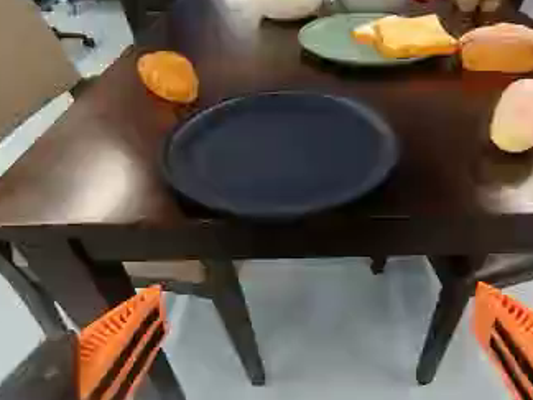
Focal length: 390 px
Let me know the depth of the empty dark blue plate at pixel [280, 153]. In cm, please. 42.0 centimeters.
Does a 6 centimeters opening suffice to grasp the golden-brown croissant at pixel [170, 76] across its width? Nope.
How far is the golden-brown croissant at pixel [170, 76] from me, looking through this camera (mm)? 521 millimeters.
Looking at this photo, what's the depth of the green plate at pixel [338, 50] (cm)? 66.4 centimeters.
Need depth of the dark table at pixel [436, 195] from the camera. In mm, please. 380 millimeters.
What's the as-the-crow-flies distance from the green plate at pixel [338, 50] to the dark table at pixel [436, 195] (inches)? 15.5 inches.
